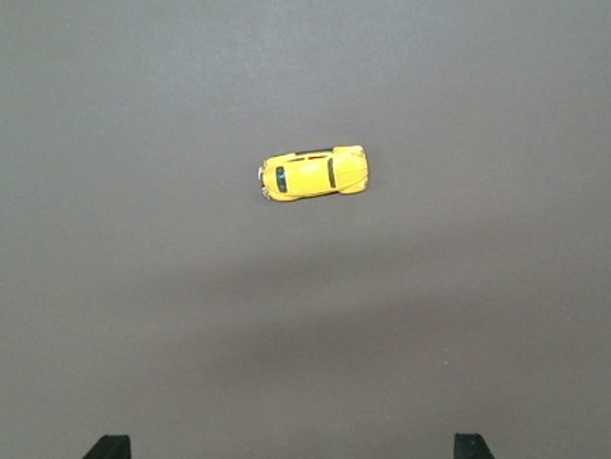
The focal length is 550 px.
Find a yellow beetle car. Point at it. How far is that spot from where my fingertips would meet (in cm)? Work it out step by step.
Where the fingertips would meet: at (294, 443), depth ~ 16.4 cm
Yellow beetle car: at (301, 174), depth ~ 53.7 cm
Forward = object depth - fingertip depth = 53.7 - 16.4 = 37.3 cm
Right of the fingertips ~ -1.7 cm
Down from the fingertips ~ -12.3 cm
Distance = sqrt(forward**2 + right**2 + down**2) = sqrt(37.3**2 + (-1.7)**2 + (-12.3)**2) = 39.3 cm
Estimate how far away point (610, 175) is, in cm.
57.9
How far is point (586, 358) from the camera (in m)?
0.622
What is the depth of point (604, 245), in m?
0.595
